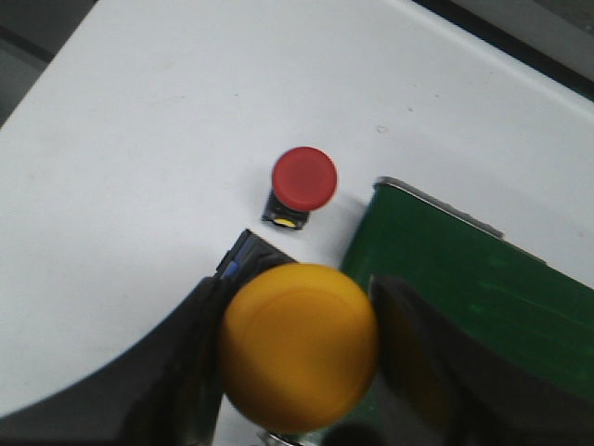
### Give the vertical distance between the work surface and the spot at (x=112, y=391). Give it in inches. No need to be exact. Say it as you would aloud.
Ten inches

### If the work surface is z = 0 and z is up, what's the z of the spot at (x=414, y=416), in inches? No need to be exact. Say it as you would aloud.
Nine inches

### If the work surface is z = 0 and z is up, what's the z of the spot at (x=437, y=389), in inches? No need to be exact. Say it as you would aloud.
Nine inches

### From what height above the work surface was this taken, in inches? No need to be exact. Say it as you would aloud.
Thirteen inches

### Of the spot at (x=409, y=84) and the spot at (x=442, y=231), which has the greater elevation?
The spot at (x=442, y=231)

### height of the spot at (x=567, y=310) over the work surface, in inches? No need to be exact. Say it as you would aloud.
Three inches

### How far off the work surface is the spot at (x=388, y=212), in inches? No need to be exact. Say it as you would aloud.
Three inches

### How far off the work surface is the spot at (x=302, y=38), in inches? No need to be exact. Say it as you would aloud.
Zero inches

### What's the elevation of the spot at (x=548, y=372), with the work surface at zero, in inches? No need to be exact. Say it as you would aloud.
Three inches

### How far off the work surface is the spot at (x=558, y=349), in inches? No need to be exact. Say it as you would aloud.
Three inches

